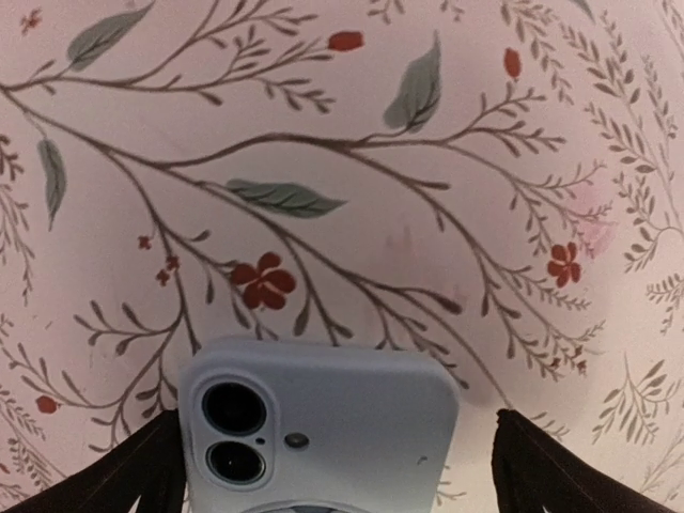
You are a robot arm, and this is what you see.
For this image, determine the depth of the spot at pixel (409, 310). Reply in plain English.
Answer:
From where the picture was taken, the spot at pixel (409, 310) is about 0.096 meters away.
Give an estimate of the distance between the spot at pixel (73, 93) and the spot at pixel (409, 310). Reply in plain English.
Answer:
Measured point to point, the spot at pixel (73, 93) and the spot at pixel (409, 310) are 0.119 meters apart.
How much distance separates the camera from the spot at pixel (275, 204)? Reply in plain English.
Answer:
The z-distance from the camera to the spot at pixel (275, 204) is 0.091 meters.
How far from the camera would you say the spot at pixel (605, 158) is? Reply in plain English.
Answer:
By my estimate, the spot at pixel (605, 158) is 0.097 meters from the camera.
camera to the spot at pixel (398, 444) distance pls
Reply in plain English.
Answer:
From where the picture was taken, the spot at pixel (398, 444) is about 0.091 meters away.
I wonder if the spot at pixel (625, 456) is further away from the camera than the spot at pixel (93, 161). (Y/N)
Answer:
Y
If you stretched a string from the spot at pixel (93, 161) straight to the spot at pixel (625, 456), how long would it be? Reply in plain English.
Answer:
From the spot at pixel (93, 161) to the spot at pixel (625, 456) it is 0.235 meters.
